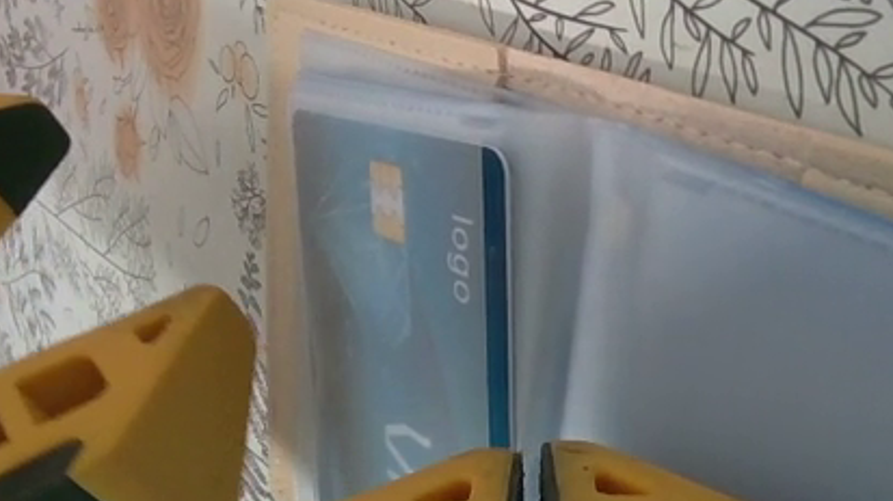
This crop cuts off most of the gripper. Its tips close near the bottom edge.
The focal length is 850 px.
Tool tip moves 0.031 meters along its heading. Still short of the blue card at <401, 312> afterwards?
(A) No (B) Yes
(B) Yes
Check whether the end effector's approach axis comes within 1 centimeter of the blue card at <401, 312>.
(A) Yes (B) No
(B) No
